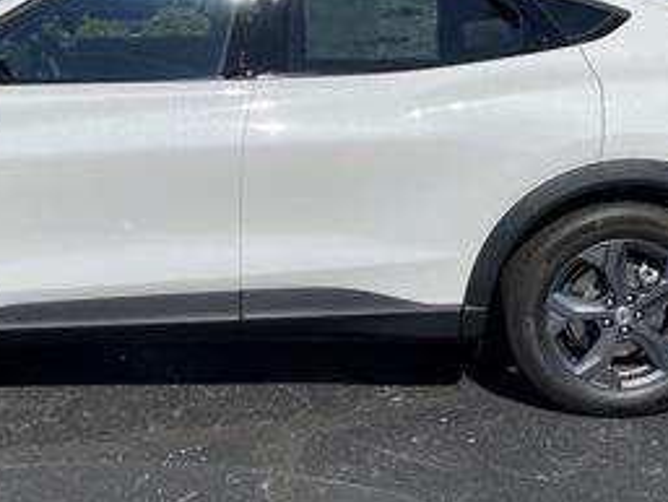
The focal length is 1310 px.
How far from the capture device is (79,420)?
170 inches

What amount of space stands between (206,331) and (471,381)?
3.67ft

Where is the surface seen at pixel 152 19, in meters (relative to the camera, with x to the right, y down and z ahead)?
(-0.58, -0.74, 4.14)

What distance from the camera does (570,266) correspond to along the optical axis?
4377mm

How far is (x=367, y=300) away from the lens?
14.0ft

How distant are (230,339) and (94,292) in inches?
18.7

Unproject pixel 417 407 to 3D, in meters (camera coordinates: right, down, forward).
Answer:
(0.28, 0.53, 4.57)

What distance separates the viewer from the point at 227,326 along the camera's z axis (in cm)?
419

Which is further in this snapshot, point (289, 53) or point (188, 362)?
point (188, 362)

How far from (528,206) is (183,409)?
1336 millimetres

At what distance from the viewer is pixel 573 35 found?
4.33 metres

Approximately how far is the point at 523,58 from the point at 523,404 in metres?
1.20

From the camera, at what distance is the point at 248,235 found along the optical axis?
4.14m

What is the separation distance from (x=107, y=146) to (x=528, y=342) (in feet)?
5.01

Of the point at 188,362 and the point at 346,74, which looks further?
the point at 188,362

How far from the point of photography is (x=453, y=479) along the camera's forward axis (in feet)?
13.2

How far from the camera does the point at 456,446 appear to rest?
426 centimetres

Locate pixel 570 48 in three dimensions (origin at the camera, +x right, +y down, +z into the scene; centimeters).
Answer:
(76, -66, 432)

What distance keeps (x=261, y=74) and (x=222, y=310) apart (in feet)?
2.50

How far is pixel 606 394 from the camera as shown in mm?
4489
